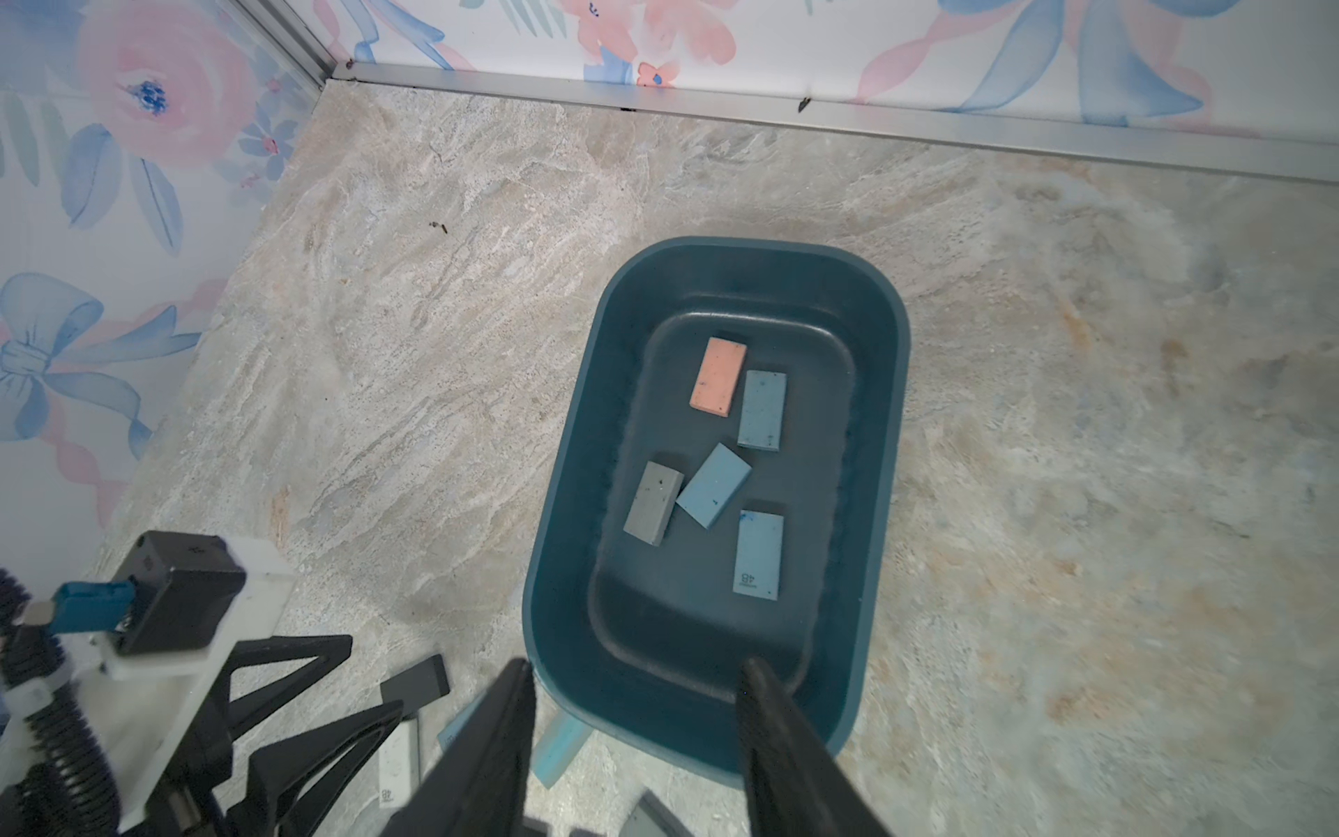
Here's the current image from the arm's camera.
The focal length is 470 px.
The pink eraser seen at (x=722, y=358) sits, compared with the marble, to the left in the photo.
The pink eraser seen at (x=722, y=358) is the target; the vertical direction the dark teal storage box seen at (x=644, y=632) needs to travel in the image is up.
The answer for where the pink eraser seen at (x=722, y=358) is vertically in the image relative to the marble is up.
Moving the marble over to the grey eraser seen at (x=657, y=489) requires a horizontal shift in the frame to the left.
To reach the dark teal storage box seen at (x=644, y=632), the marble would have to move horizontally in the image, toward the left.
Vertical direction in the photo, the dark teal storage box seen at (x=644, y=632) to the grey eraser seen at (x=657, y=489): up.
If the robot picked up the marble, it would carry it to the blue eraser seen at (x=722, y=472) by moving it to the left in the frame.
The blue eraser seen at (x=722, y=472) is the target; the vertical direction the marble needs to travel in the image is up.
